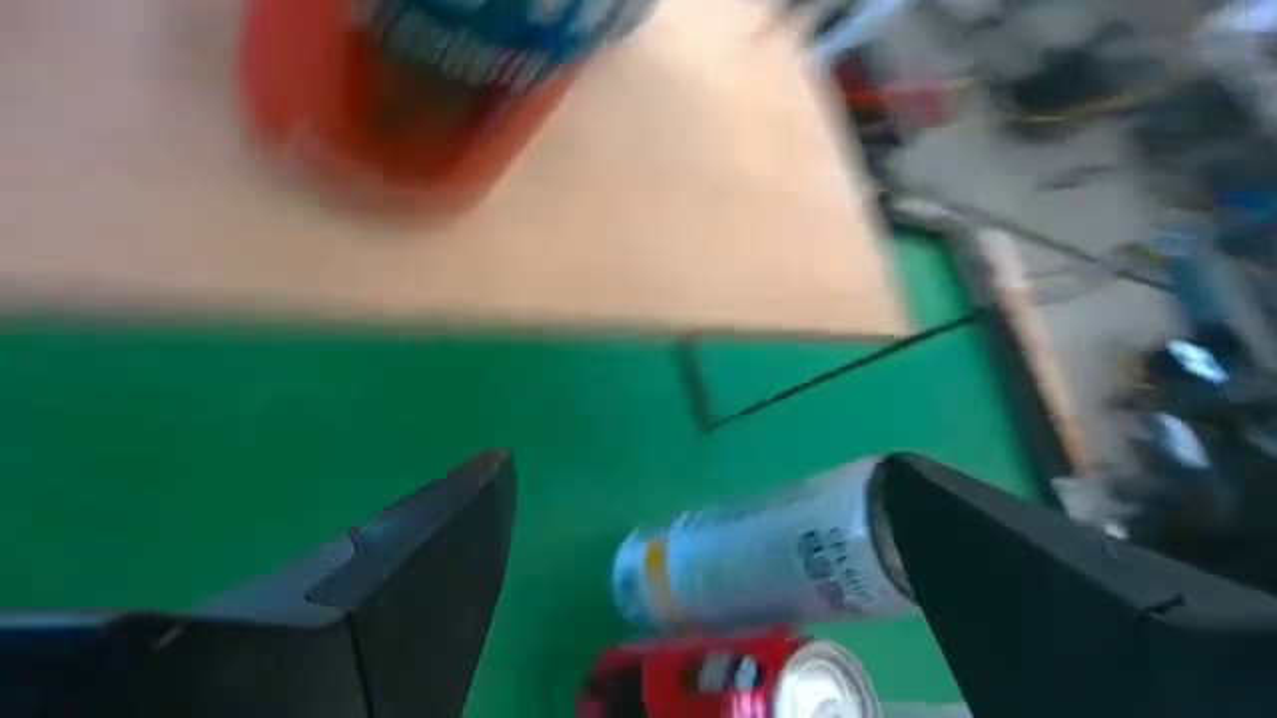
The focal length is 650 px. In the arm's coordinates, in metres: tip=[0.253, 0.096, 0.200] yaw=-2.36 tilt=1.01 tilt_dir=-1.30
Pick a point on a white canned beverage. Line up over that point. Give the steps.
White canned beverage: pixel (779, 559)
Going straight down, the gripper lands at: (534, 540)
Gap right in the image ≈ 0.120 m
Gap up in the image ≈ 0.015 m (measured in the arm's xy plane; from this camera angle, the point appears below the landing spot)
Image right, in the arm's axes = (cos(yaw), sin(yaw)) = (cos(-2.36), sin(-2.36)) = (-0.710, -0.704)
Image up, in the arm's axes = (-sin(yaw), cos(yaw)) = (0.704, -0.710)
Move = gap right · image right + gap up · image up = 0.120 · (-0.710, -0.704) + 0.015 · (0.704, -0.710) = (-0.075, -0.095) m
New position = tip + move = (0.253, 0.096) + (-0.075, -0.095) = (0.178, 0.001) m
Length of the move = √((-0.075)² + (-0.095)²) = 0.121 m
Lined up before moving (within 0.02 m)? 0.121 ≥ 0.02, so no
